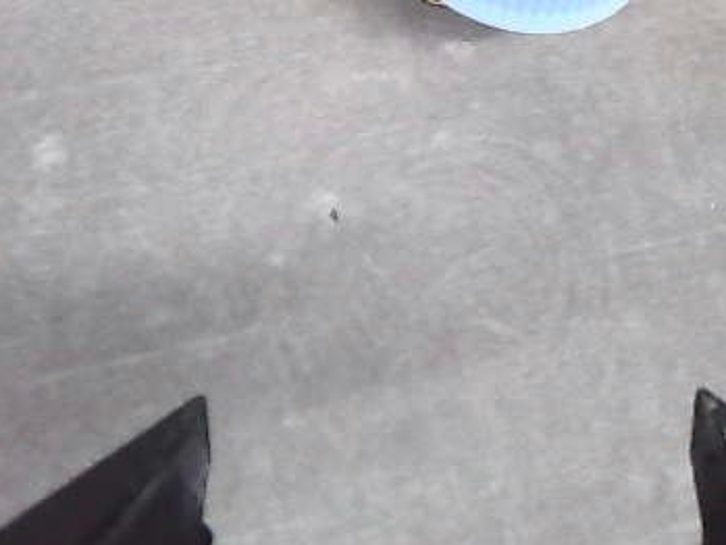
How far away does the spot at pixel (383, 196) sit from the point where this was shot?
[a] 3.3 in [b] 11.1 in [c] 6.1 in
b

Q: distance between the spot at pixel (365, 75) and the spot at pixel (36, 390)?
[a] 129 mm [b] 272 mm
a

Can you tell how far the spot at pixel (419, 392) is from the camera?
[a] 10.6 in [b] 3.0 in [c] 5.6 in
a

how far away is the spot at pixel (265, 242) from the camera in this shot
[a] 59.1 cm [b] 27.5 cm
b

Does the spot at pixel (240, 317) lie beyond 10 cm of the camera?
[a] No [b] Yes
b

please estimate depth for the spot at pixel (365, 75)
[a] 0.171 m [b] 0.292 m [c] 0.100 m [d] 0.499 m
b

